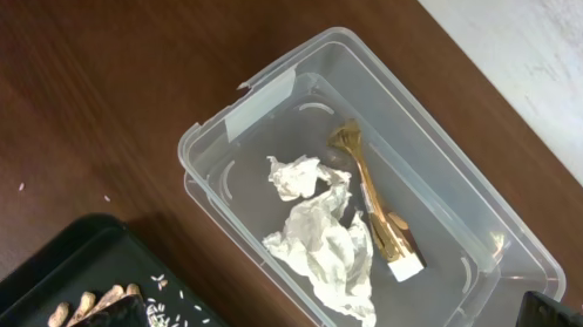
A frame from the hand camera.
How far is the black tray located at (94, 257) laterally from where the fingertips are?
Left: 21.5 cm.
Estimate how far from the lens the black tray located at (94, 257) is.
33.4 cm.
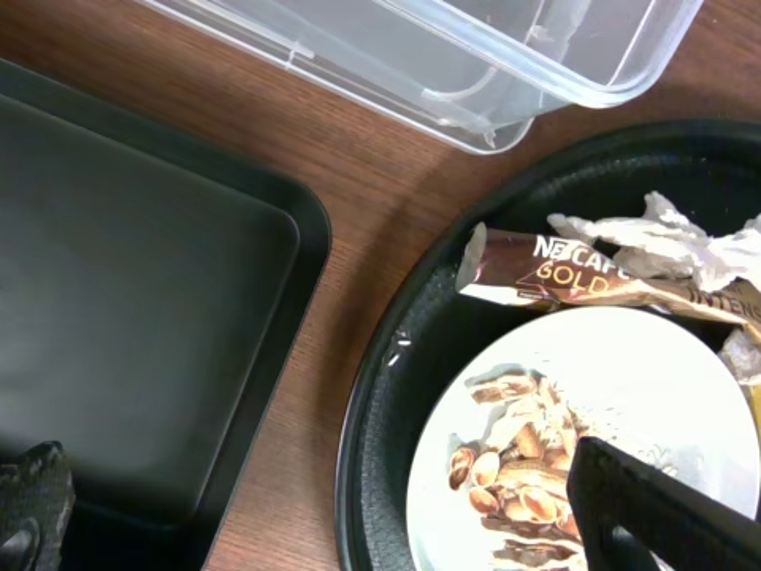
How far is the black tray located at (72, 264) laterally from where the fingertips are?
Left: 11.7 cm.
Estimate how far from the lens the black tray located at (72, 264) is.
23.9 cm.
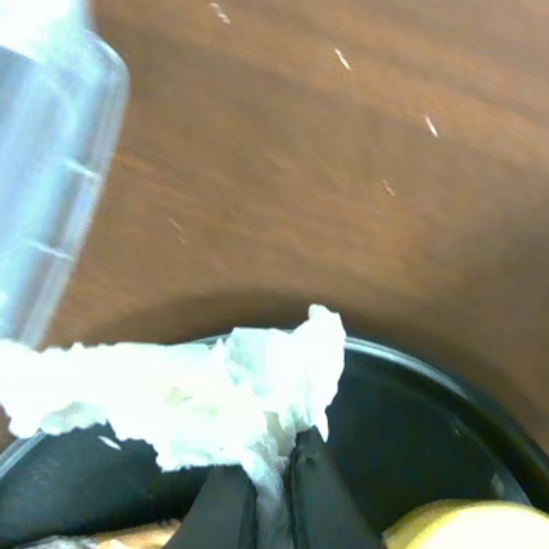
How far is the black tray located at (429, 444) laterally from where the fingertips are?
Right: 8.3 cm.
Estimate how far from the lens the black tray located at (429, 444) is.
27.7 cm.
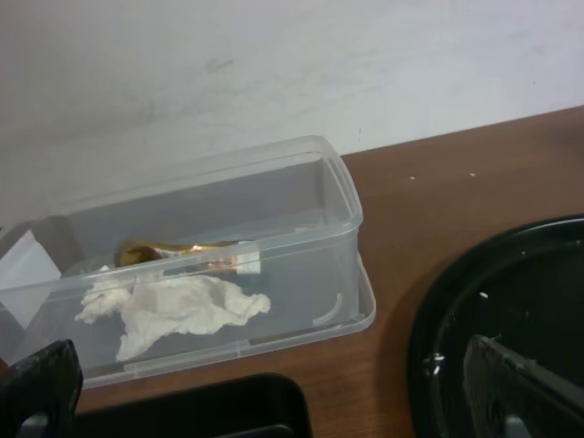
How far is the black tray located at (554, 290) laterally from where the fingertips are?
Right: 22.0 cm.
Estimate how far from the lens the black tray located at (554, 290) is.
30.8 cm.
